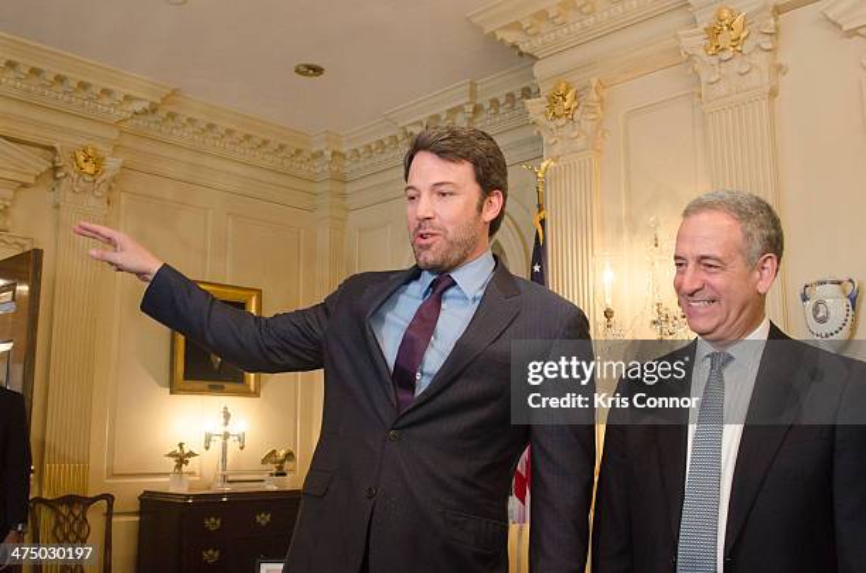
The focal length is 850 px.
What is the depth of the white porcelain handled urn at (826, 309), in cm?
374.6
